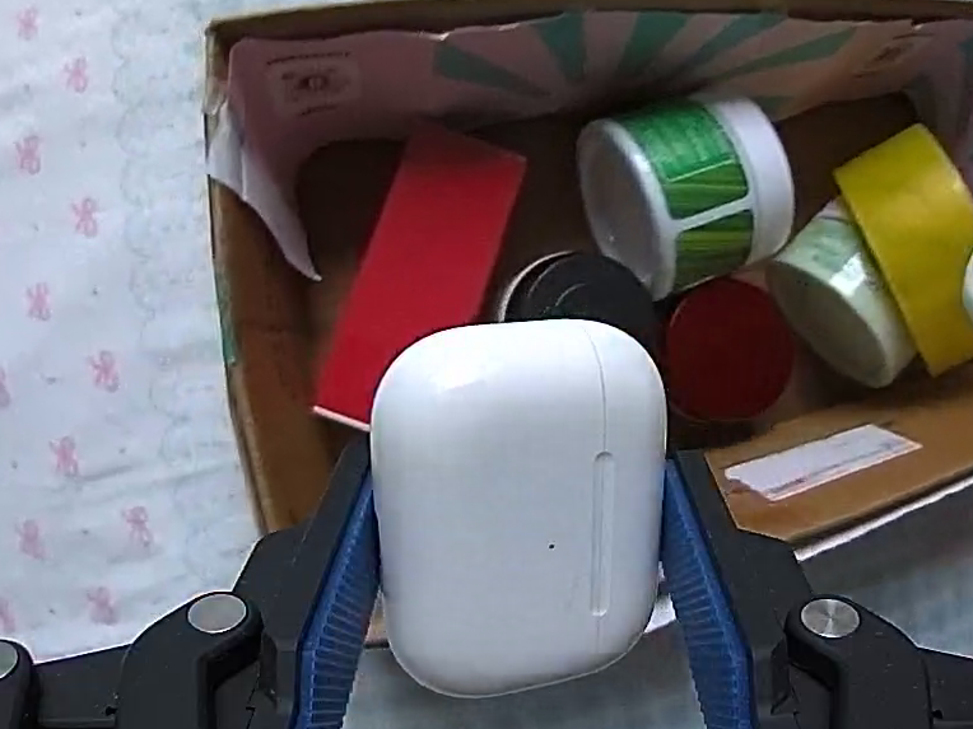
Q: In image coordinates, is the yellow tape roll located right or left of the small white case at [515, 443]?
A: Right
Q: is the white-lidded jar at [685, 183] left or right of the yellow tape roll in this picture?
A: Left
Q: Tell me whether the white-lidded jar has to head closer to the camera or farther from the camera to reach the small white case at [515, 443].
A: Closer
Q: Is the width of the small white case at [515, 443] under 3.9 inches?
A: Yep
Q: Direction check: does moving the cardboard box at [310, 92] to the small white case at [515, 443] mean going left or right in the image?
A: Right
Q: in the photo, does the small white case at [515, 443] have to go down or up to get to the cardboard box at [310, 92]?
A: Up
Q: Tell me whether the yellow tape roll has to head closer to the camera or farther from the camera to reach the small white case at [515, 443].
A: Closer
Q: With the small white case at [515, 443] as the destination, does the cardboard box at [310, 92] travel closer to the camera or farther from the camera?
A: Closer
